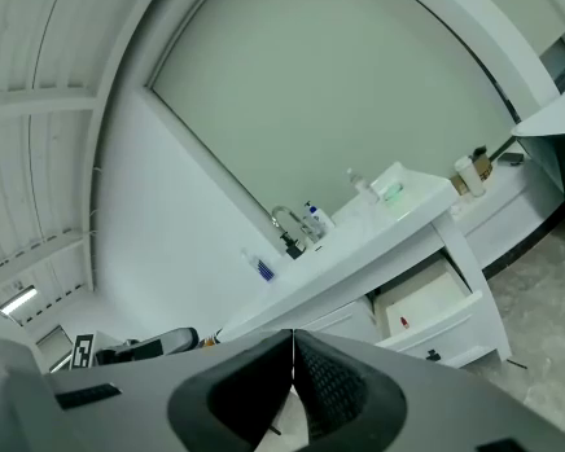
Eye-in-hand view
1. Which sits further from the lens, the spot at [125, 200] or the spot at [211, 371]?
The spot at [125, 200].
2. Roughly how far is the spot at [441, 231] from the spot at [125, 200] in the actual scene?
2.206 metres.
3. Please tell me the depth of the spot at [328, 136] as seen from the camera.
0.986 metres.
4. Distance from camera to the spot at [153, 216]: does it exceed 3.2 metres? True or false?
False.
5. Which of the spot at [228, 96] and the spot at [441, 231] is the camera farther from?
The spot at [228, 96].
